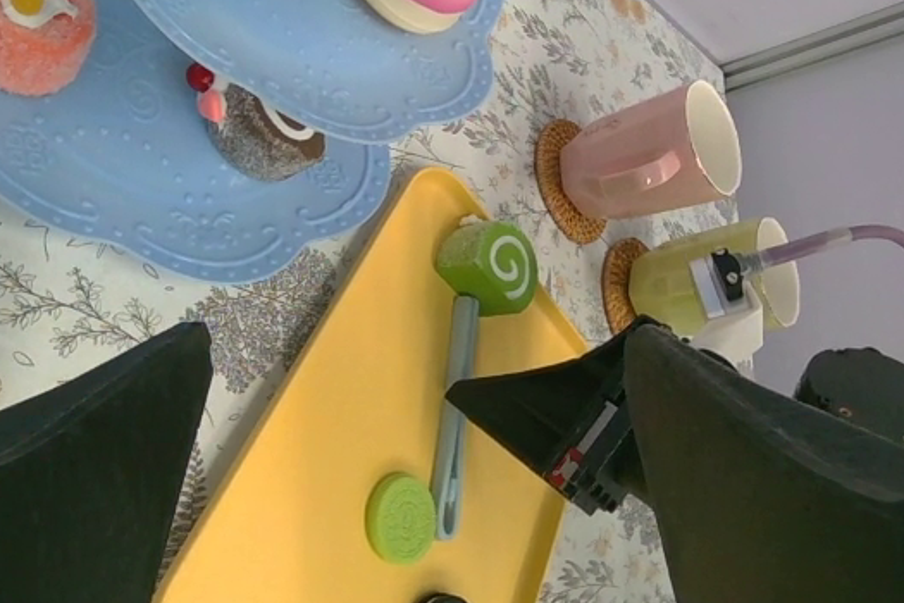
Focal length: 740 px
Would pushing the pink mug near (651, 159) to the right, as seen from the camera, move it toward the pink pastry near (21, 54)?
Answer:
no
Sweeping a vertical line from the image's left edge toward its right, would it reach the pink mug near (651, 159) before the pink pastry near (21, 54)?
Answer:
no
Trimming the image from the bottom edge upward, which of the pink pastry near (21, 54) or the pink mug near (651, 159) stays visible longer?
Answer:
the pink pastry
